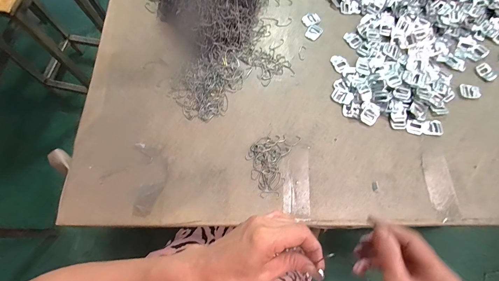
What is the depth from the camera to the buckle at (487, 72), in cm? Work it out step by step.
Edge pixels: (478, 65), (493, 80)
Real size parallel to the image plane ≈ 4.4 cm
Apparent size = √((493 − 478)² + (80 − 65)²) = 21 px
Focal length ≈ 260 px
Depth = focal length × real size ÷ apparent size = 260 × 4.4 ÷ 21 = 54.5 cm
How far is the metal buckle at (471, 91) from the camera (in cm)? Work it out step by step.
Edge pixels: (459, 90), (481, 94)
Real size parallel to the image plane ≈ 4.4 cm
Apparent size = √((481 − 459)² + (94 − 90)²) = 22 px
Depth = focal length × real size ÷ apparent size = 260 × 4.4 ÷ 22 = 52.0 cm
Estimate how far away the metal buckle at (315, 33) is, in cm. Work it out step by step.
Edge pixels: (318, 25), (308, 39)
Real size parallel to the image plane ≈ 3.6 cm
Apparent size = √((318 − 308)² + (39 − 25)²) = 17 px
Depth = focal length × real size ÷ apparent size = 260 × 3.6 ÷ 17 = 55.1 cm
